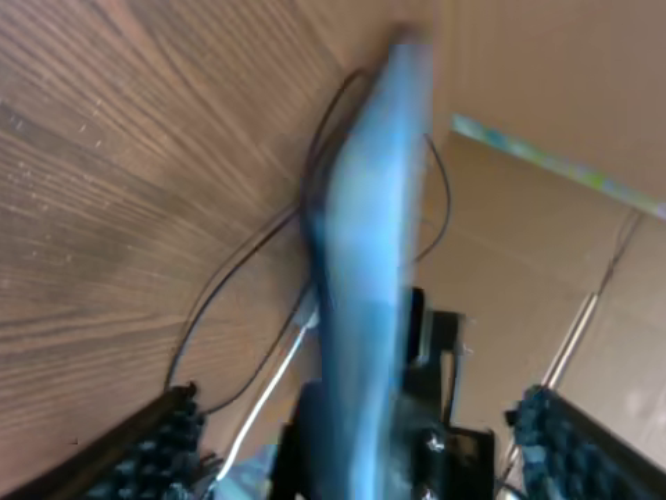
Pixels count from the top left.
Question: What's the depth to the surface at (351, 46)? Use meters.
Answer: The surface at (351, 46) sits about 0.438 meters away.

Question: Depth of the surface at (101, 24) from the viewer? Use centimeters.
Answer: I'd say 21.6 centimeters.

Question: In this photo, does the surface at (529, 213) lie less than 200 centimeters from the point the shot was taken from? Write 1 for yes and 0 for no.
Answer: 1

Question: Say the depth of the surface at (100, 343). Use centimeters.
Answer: 32.4 centimeters.

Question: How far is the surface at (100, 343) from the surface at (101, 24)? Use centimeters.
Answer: I'd say 21.2 centimeters.

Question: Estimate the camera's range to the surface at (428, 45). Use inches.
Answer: Depth: 24.7 inches.

